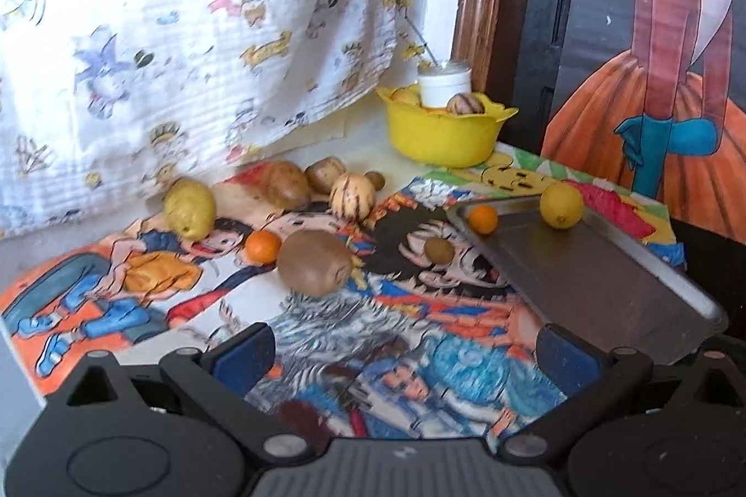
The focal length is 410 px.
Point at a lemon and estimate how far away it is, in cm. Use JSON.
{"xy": [560, 201], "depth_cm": 45.7}
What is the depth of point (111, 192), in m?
0.29
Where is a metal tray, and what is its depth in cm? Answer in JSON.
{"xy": [588, 278], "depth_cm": 39.1}
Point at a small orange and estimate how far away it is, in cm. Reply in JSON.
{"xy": [262, 246], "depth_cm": 34.3}
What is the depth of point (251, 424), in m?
0.07
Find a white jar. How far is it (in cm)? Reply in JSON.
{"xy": [440, 84], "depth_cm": 57.0}
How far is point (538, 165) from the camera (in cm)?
69.6
